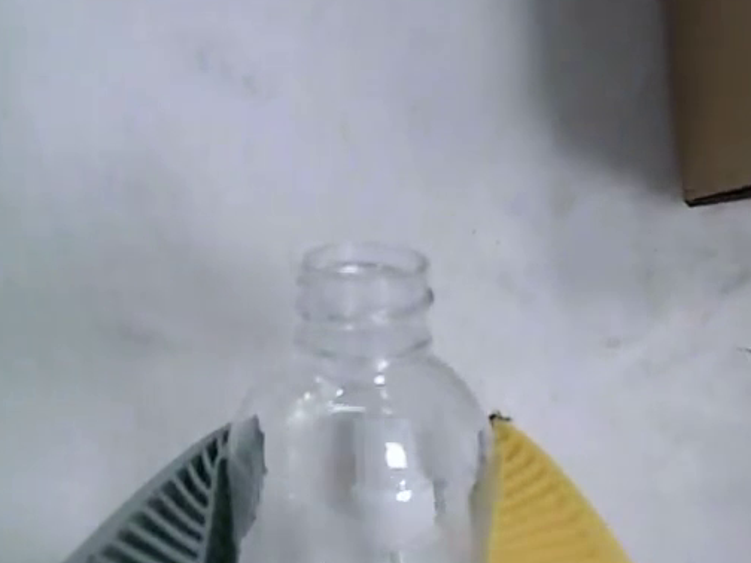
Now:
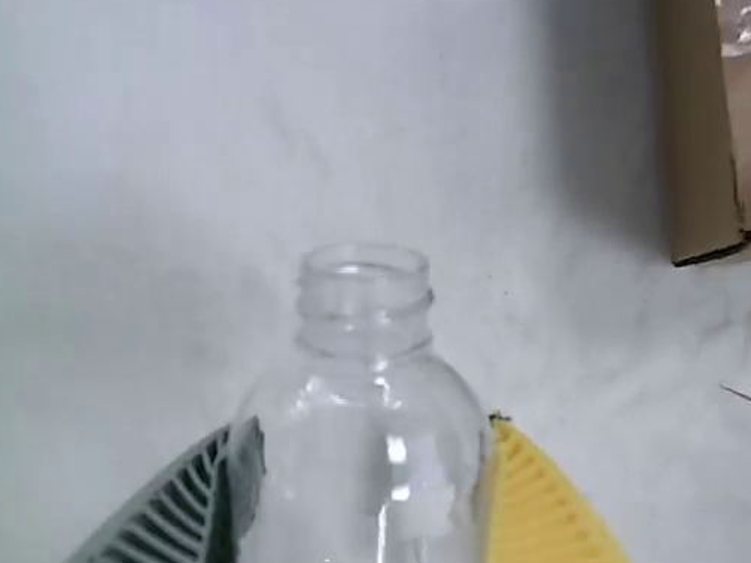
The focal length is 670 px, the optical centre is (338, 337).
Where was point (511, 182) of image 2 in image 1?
[493, 112]
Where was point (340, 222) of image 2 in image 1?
[289, 169]
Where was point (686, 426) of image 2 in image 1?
[701, 397]
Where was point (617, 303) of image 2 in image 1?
[621, 255]
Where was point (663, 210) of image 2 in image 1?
[675, 140]
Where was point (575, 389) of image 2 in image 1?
[573, 358]
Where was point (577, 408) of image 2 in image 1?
[575, 381]
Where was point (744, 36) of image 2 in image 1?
out of view
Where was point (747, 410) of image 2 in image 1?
out of view
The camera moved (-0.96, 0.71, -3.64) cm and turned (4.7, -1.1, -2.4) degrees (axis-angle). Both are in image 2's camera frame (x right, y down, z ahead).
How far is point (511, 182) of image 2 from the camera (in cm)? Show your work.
In image 1: (493, 112)
Lens distortion: small
Corrected for the turn = (493, 112) rotated by (-4.7, 1.1, 2.4) degrees = (511, 177)
Shift in y = 177 − 182 = -5 px, too small to triangulate
Depth by eye ≈ 23.1 cm
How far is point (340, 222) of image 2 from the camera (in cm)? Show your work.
In image 1: (289, 169)
Lens distortion: small
Corrected for the turn = (289, 169) rotated by (-4.7, 1.1, 2.4) degrees = (308, 225)
Shift in x = 308 − 340 = -32 px
Pixels from centre = 308 − 338 = -30 px
Depth = (focal length × move right − pixels from centre × move ahead) ÷ shift = (670 × (-0.96) − (-30) × (-3.64)) ÷ (-32) = (-643.2 − 109.2) ÷ (-32) = -752.4 ÷ (-32) = 23.5 cm
